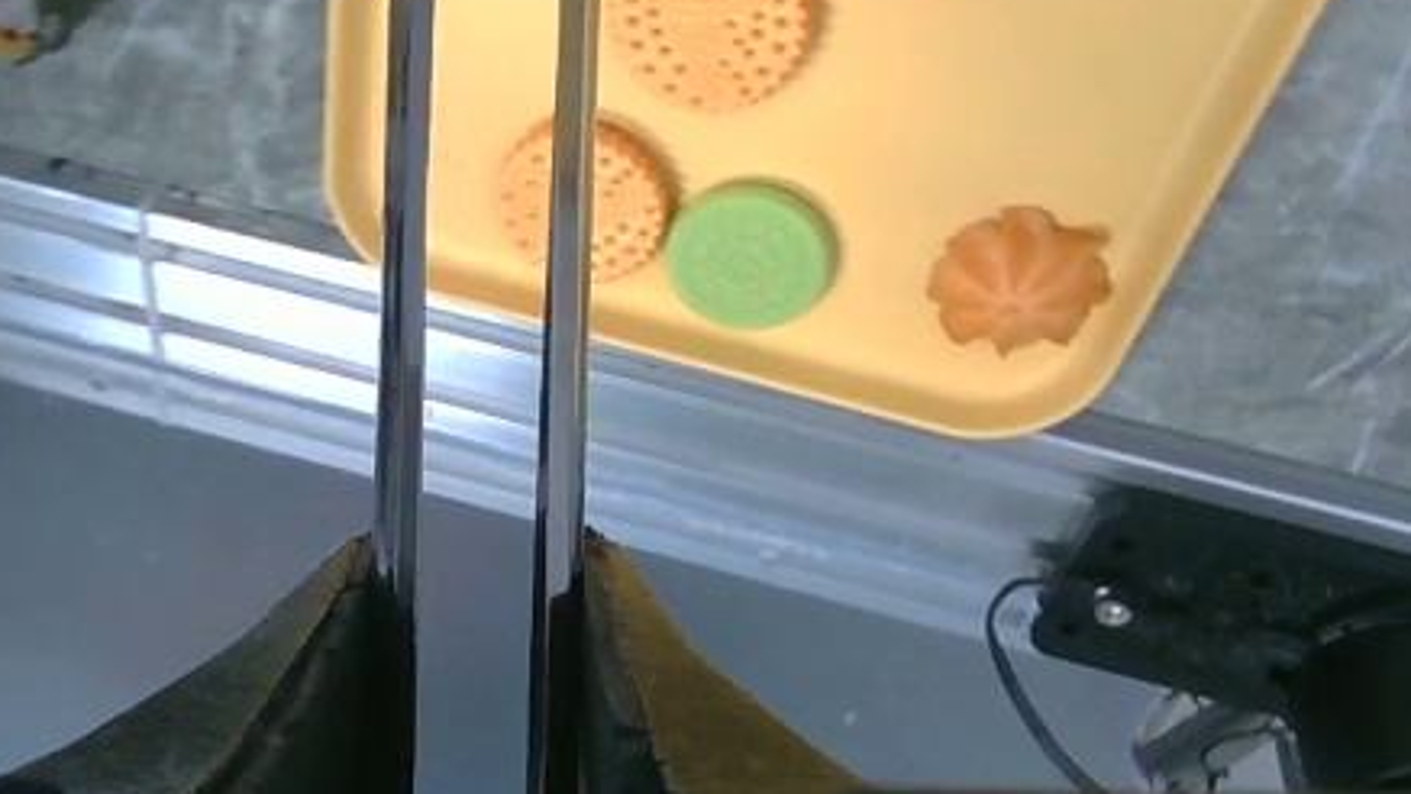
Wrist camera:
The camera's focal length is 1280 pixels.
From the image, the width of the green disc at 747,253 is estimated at 0.04 m.
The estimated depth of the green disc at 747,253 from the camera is 0.34 m.
